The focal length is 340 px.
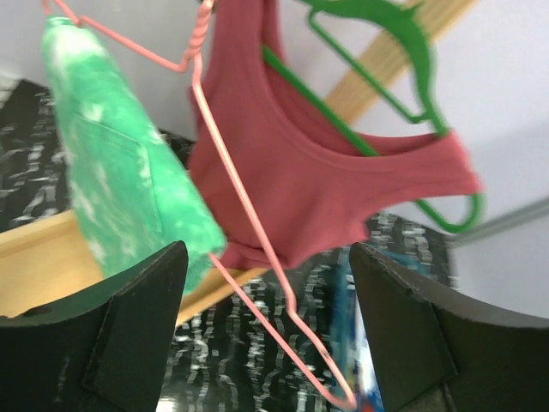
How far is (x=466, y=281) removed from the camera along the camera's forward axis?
91.5cm

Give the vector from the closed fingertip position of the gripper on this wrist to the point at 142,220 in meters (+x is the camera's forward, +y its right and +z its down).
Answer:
(0.125, -0.107, -0.010)

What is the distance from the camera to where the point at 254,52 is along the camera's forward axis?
1.199 feet

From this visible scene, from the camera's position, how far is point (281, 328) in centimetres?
63.7

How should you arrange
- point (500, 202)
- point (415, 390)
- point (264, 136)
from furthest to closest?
point (500, 202), point (264, 136), point (415, 390)

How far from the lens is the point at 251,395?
563 millimetres

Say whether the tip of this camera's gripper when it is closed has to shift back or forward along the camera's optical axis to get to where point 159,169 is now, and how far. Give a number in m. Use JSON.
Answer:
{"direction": "forward", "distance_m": 0.113}

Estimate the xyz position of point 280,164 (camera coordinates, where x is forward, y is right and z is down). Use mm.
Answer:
(448, 7, -60)

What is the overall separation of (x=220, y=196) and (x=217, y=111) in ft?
0.543

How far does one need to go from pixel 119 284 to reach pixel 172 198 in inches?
6.69

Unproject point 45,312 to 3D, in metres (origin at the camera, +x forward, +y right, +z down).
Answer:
(0.073, -0.051, 0.023)

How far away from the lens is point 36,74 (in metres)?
0.607

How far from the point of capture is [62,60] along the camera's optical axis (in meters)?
0.293

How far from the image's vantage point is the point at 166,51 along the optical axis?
0.532 metres

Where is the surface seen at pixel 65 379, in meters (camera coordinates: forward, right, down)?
(0.063, -0.040, 0.033)

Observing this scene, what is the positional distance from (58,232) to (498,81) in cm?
73.2

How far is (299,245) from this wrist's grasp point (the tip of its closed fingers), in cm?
37.2

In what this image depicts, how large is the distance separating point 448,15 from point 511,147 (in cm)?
47.7

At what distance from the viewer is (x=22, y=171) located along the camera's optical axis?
21.67 inches

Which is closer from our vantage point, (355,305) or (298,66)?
(298,66)

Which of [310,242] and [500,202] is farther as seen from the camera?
[500,202]

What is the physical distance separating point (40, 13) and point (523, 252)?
108.4 centimetres

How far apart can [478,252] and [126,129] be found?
3.119ft

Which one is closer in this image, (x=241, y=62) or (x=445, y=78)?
(x=241, y=62)

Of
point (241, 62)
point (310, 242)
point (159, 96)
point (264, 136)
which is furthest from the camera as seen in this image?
point (159, 96)

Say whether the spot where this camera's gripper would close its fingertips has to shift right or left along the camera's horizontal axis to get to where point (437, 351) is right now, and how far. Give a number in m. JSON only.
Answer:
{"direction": "right", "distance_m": 0.038}

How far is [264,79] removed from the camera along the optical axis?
1.251ft
